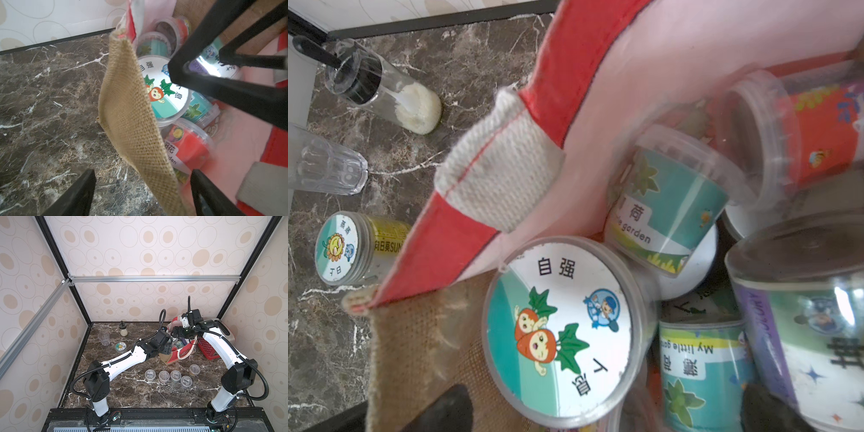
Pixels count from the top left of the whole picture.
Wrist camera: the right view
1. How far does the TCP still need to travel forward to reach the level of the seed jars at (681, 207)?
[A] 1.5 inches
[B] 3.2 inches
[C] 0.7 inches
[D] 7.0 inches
B
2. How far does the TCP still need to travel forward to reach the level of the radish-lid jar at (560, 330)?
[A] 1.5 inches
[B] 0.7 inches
A
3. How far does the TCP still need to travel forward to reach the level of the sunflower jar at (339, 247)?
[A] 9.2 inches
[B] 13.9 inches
A
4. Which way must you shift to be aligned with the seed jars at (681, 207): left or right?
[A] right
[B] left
A
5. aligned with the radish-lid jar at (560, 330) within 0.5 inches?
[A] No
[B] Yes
A
